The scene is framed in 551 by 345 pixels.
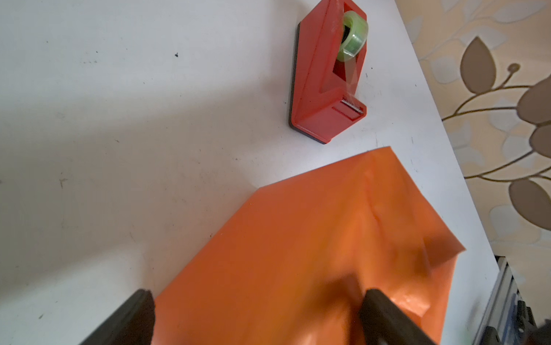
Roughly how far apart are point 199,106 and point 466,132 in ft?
2.103

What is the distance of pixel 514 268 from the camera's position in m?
0.608

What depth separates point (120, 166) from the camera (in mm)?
170

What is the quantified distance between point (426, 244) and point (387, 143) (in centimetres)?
29.3

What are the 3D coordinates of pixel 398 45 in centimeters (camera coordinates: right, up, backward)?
(25.6, 24.9, -52.4)

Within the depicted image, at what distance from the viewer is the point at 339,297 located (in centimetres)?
10.3

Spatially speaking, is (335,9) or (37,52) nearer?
(37,52)

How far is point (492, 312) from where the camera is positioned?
492 mm

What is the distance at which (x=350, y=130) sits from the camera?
0.353 m

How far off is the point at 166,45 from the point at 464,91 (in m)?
0.649

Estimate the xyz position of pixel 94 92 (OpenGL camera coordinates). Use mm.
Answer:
(-134, 55, -170)

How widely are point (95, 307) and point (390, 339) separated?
16.6cm

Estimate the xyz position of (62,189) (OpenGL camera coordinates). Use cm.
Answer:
(-13.8, -1.0, -14.8)

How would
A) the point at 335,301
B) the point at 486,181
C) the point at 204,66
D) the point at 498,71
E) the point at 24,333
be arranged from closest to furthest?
the point at 335,301 < the point at 24,333 < the point at 204,66 < the point at 498,71 < the point at 486,181

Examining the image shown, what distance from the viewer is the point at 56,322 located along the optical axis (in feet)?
0.445

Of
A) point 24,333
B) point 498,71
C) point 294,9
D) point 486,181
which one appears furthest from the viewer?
point 486,181

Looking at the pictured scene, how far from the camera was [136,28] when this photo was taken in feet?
0.650

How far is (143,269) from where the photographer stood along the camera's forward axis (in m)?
0.167

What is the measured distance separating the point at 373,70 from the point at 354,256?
1.310 feet

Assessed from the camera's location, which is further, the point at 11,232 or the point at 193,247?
the point at 193,247

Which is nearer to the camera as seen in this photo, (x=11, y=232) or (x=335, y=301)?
(x=335, y=301)

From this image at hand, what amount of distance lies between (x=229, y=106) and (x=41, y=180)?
0.154 metres

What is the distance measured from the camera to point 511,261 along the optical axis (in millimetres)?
608
